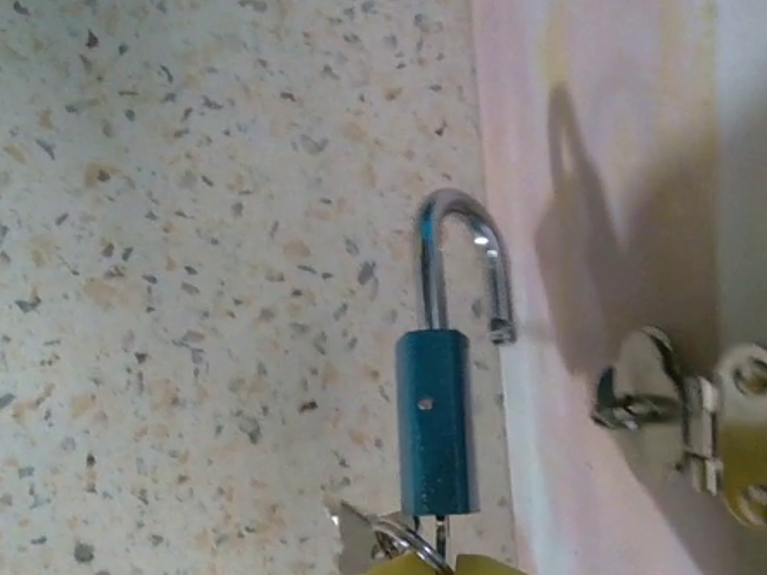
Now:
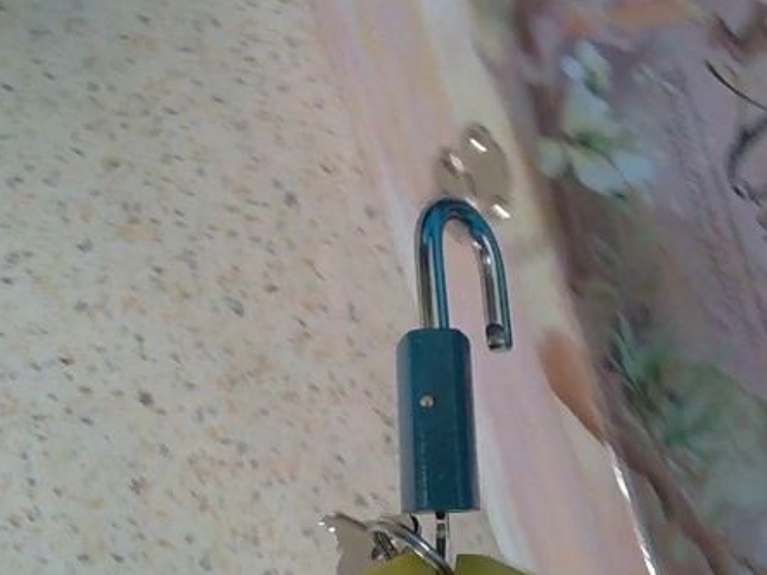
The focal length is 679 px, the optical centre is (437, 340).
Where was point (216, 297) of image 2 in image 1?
[221, 409]
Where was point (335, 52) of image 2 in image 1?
[485, 56]
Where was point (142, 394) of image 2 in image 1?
[77, 544]
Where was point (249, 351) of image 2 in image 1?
[254, 494]
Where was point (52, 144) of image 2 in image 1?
[4, 125]
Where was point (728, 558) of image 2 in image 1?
out of view
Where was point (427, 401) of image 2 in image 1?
moved
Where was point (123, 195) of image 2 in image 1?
[106, 228]
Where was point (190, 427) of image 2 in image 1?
out of view
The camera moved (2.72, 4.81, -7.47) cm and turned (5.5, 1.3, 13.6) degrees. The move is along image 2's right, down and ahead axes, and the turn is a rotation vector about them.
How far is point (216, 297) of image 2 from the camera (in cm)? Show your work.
Same point in image 1: (221, 409)
Lens distortion: small
With the camera's turn undone = (221, 409) rotated by (-5.5, -1.3, -13.6) degrees = (231, 528)
Parallax in y = 528 - 297 = 231 px
Pixels from centre = 528 - 340 = 188 px
Depth = (focal length * move down - pixels from centre * move ahead) / parallax = (679 * 4.81 - 188 * (-7.47)) / 231 = (3265.99 - (-1404.36)) / 231 = 4670.35 / 231 = 20.2 cm
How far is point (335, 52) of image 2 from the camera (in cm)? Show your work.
Same point in image 1: (485, 56)
Lens distortion: small
With the camera's turn undone = (485, 56) rotated by (-5.5, -1.3, -13.6) degrees = (410, 128)
Parallax in y = 128 - 52 = 76 px
Pixels from centre = 128 - 340 = -212 px
Depth = (focal length * move down - pixels from centre * move ahead) / parallax = (679 * 4.81 - (-212) * (-7.47)) / 76 = (3265.99 - 1583.64) / 76 = 1682.35 / 76 = 22.1 cm
